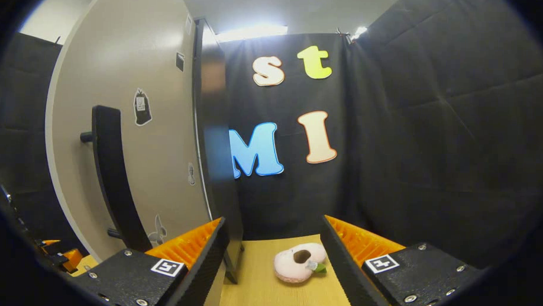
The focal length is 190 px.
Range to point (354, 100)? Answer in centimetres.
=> about 92.0 centimeters
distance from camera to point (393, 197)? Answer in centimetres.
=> about 66.8 centimeters
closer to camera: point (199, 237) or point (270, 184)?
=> point (199, 237)
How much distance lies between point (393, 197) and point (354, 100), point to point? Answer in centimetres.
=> about 60.5 centimeters
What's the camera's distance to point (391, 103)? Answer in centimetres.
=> about 69.4 centimeters
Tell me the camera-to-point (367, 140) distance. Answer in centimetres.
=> about 84.9 centimeters
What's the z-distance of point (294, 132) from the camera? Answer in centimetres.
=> about 93.6 centimeters
